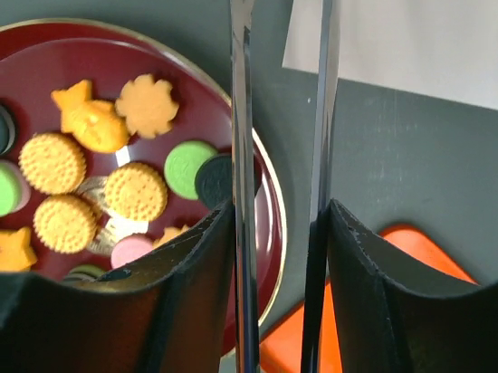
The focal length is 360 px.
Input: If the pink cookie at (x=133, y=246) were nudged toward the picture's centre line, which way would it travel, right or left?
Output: right
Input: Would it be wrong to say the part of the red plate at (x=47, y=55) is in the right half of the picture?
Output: yes
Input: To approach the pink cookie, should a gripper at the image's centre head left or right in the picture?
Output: left
